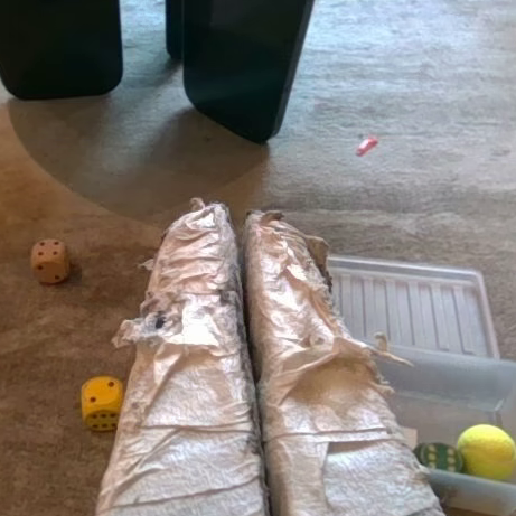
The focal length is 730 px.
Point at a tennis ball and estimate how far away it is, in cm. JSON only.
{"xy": [487, 444], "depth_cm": 80.9}
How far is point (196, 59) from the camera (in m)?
1.355
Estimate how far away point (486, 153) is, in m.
1.324
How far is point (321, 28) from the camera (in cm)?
167.9
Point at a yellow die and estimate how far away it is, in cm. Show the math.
Position in the image: (104, 388)
Endpoints: (102, 376), (102, 431)
Apparent size = 431 - 376 = 55 px
Physical size ≈ 6.6 cm
Distance from the camera = focal length * physical size / apparent size = 730 * 6.6 / 55 = 87.6 cm
